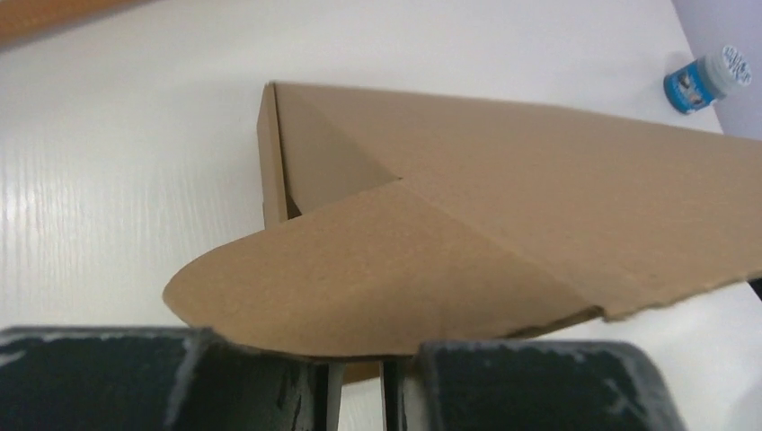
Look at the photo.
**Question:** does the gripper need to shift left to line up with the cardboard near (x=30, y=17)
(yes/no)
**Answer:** yes

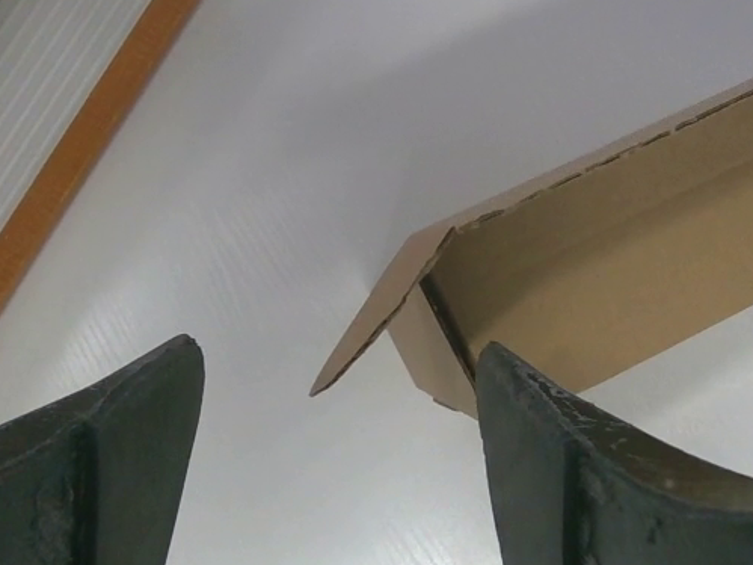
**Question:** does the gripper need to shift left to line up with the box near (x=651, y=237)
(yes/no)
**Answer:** no

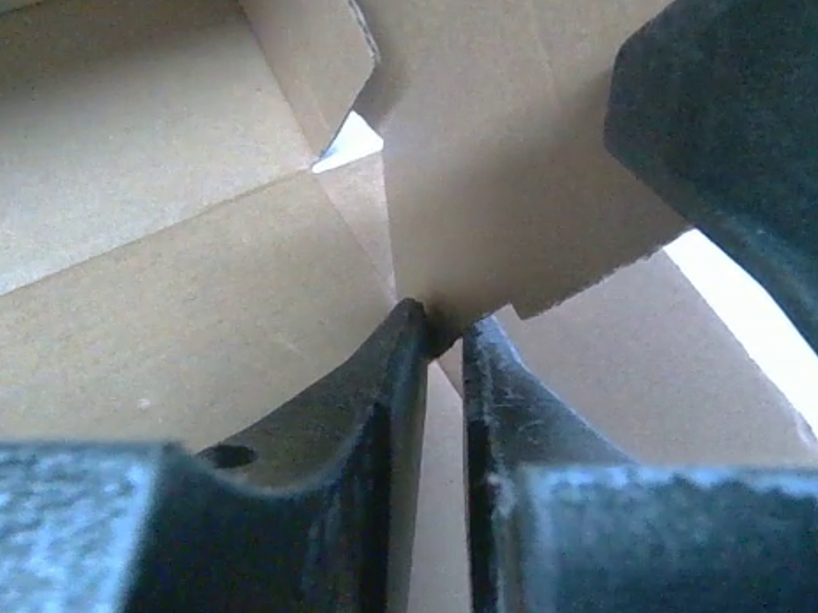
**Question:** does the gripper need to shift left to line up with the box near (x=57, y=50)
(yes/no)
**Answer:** yes

